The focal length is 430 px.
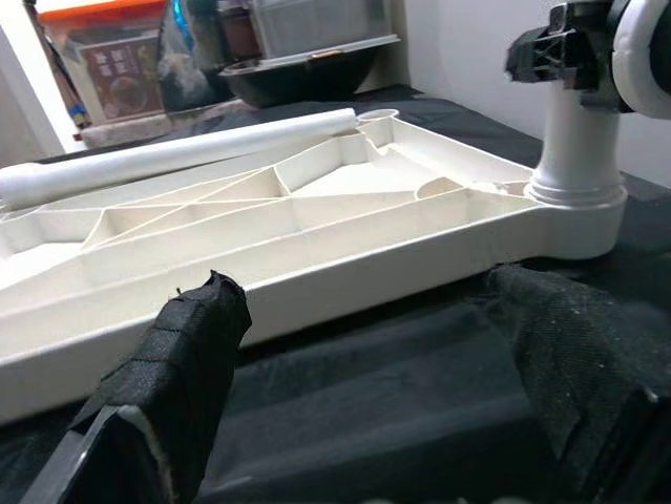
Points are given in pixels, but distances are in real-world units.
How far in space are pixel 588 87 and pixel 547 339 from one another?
0.164m

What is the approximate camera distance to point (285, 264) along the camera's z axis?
0.793 ft

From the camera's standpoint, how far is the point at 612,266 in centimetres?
22.9

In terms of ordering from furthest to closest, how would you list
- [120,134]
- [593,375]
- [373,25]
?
[120,134], [373,25], [593,375]

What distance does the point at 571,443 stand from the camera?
0.070 meters

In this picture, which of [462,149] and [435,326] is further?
[462,149]

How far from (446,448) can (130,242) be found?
223 mm

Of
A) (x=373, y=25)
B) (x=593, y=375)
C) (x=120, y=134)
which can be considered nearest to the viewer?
(x=593, y=375)

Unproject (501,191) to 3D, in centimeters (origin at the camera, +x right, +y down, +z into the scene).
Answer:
(10.2, -3.7, 26.3)

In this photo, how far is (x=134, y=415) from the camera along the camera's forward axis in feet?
0.195

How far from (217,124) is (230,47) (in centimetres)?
41.3

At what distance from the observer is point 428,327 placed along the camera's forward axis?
8.49 inches

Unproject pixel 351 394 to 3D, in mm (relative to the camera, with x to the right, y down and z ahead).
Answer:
(7, 61, 185)

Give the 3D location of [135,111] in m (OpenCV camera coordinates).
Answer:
(-0.505, -0.355, 1.084)

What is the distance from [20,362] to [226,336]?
0.513ft

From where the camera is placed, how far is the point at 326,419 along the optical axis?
17.5 cm

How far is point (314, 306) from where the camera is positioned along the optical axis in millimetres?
217

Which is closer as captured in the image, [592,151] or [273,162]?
[592,151]

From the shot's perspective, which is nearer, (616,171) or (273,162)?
(616,171)

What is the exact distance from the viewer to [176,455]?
0.068 meters

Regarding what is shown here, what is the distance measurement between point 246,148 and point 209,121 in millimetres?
467

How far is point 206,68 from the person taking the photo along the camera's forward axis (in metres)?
1.079
